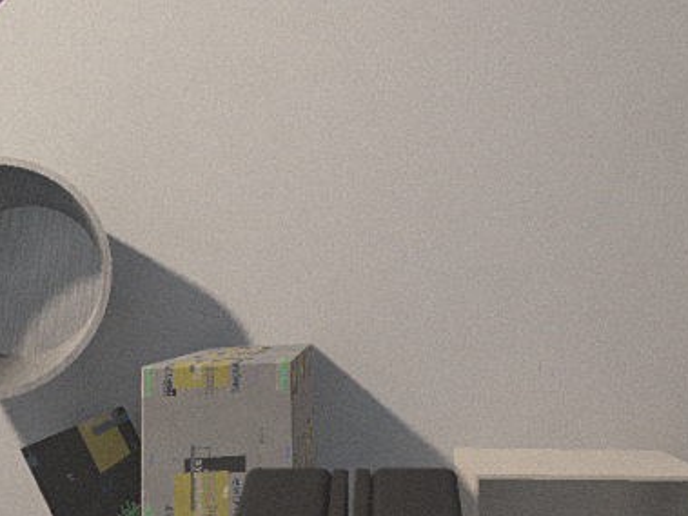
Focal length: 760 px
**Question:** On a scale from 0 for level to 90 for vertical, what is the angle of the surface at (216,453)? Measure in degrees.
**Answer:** approx. 0 degrees

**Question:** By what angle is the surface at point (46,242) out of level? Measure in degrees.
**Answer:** approx. 0 degrees

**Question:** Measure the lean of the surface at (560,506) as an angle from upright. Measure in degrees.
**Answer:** approx. 90 degrees

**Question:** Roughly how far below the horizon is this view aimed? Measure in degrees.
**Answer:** approx. 86 degrees

